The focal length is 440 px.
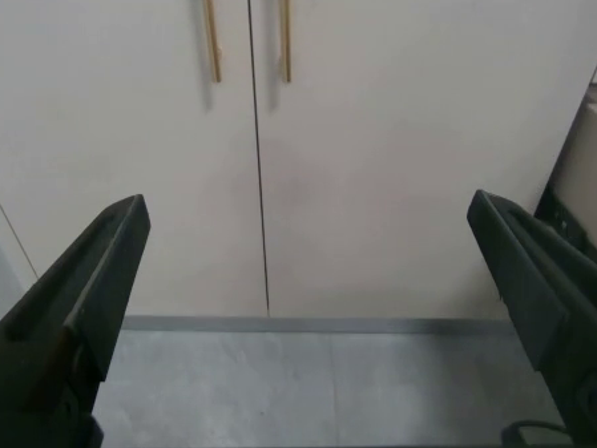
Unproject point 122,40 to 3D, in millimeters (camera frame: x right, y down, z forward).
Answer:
(-205, -214, 490)

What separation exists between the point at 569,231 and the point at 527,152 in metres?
0.121

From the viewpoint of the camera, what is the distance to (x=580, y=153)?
572mm

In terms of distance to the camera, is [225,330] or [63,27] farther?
[225,330]

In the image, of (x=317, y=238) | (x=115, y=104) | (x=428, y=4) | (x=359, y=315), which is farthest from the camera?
(x=359, y=315)

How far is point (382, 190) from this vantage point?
62.3 centimetres

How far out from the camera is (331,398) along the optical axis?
0.792 m

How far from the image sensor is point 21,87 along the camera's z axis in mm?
522

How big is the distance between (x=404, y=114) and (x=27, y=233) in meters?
0.599

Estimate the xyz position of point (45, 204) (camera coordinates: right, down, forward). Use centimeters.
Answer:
(-38.4, -3.0, 63.1)

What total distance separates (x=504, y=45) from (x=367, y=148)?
0.195 meters

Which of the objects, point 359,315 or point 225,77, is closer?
point 225,77

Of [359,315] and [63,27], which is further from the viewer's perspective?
[359,315]

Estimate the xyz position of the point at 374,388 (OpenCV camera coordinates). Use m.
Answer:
(0.139, 0.307, 0.807)

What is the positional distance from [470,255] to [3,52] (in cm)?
70.7

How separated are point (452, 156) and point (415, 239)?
150mm

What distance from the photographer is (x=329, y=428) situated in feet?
2.458

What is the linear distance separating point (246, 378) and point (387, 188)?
460 mm

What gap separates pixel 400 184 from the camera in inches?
24.27

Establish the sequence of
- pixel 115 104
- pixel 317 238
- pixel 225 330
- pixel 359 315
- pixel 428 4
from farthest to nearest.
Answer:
pixel 225 330
pixel 359 315
pixel 317 238
pixel 115 104
pixel 428 4

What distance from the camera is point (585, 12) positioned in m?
0.480

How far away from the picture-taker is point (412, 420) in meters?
0.761

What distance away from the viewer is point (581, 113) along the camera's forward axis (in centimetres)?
57.2
